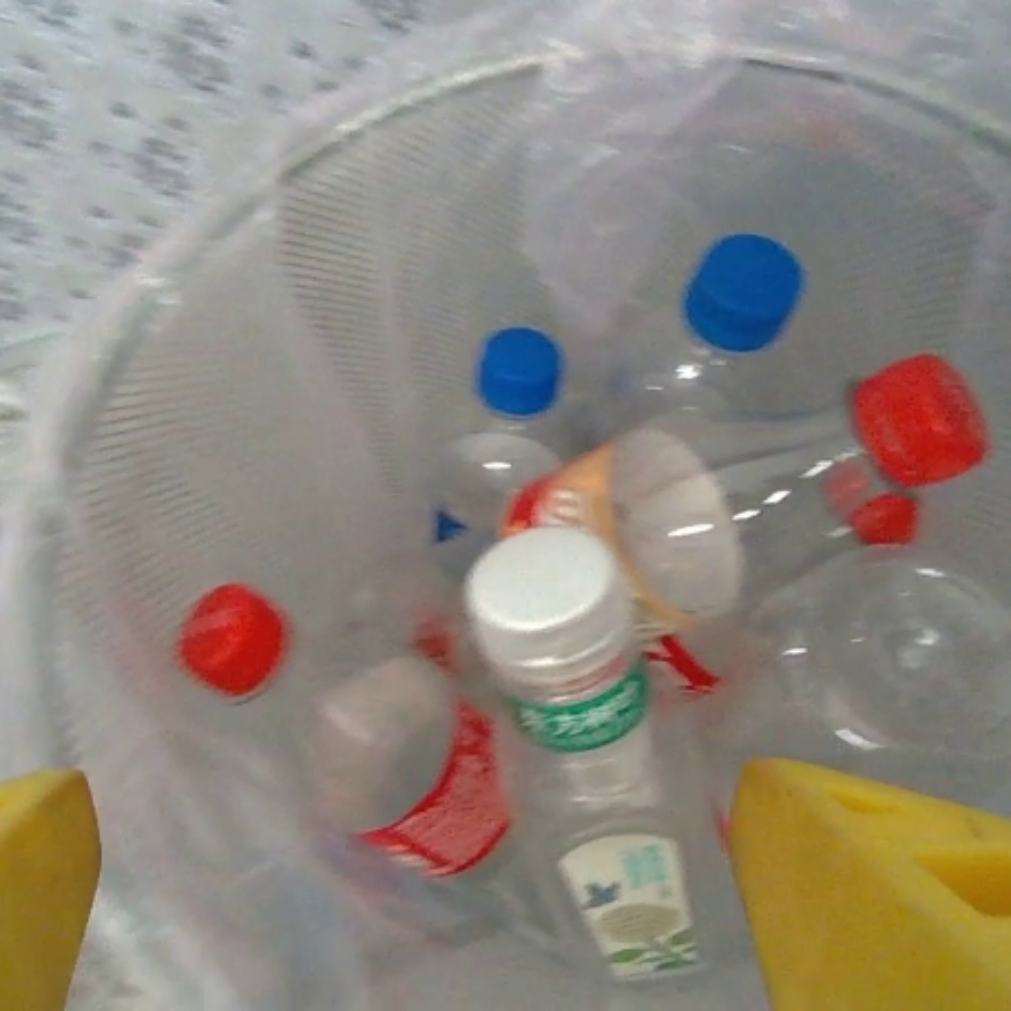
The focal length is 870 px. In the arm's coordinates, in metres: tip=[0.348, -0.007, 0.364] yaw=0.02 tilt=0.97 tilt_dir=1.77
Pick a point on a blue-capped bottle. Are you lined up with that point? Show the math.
Blue-capped bottle: pixel (739, 268)
Spot straight below the gripper: (582, 897)
Gap right in the image: about 0.070 m
Gap up in the image: about 0.159 m
Image right, in the arm's axes = (cos(yaw), sin(yaw)) = (cos(0.02), sin(0.02)) = (1.000, 0.020)
Image up, in the arm's axes = (-sin(yaw), cos(yaw)) = (-0.020, 1.000)
Move = gap right * image right + gap up * image up = 0.070 * (1.000, 0.020) + 0.159 * (-0.020, 1.000) = (0.067, 0.160) m
Goal = tip + move = (0.348, -0.007) + (0.067, 0.160) = (0.415, 0.153) m
Distance to move = sqrt(0.067^2 + 0.160^2) = 0.173 m
Lined up (within 0.02 m)? 0.173 >= 0.02, so no
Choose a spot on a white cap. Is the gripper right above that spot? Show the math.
White cap: pixel (547, 591)
Spot straight below the gripper: (582, 897)
Gap right in the image: about 0.006 m (measured in the arm's xy plane; from this camera angle, the point appears left of the landing spot)
Gap up in the image: about 0.065 m
Image right, in the arm's axes = (cos(yaw), sin(yaw)) = (cos(0.02), sin(0.02)) = (1.000, 0.020)
Image up, in the arm's axes = (-sin(yaw), cos(yaw)) = (-0.020, 1.000)
Move = gap right * image right + gap up * image up = 0.006 * (1.000, 0.020) + 0.065 * (-0.020, 1.000) = (0.005, 0.065) m
Goal = tip + move = (0.348, -0.007) + (0.005, 0.065) = (0.353, 0.058) m
Distance to move = sqrt(0.005^2 + 0.065^2) = 0.065 m
Lined up (within 0.02 m)? 0.065 >= 0.02, so no
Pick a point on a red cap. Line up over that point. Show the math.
Red cap: pixel (916, 412)
Spot straight below the gripper: (582, 897)
Gap right in the image: about 0.099 m
Gap up in the image: about 0.098 m
Image right, in the arm's axes = (cos(yaw), sin(yaw)) = (cos(0.02), sin(0.02)) = (1.000, 0.020)
Image up, in the arm's axes = (-sin(yaw), cos(yaw)) = (-0.020, 1.000)
Move = gap right * image right + gap up * image up = 0.099 * (1.000, 0.020) + 0.098 * (-0.020, 1.000) = (0.097, 0.100) m
Goal = tip + move = (0.348, -0.007) + (0.097, 0.100) = (0.445, 0.093) m
Distance to move = sqrt(0.097^2 + 0.100^2) = 0.139 m
Already lined up (within 0.02 m)? 0.139 >= 0.02, so no
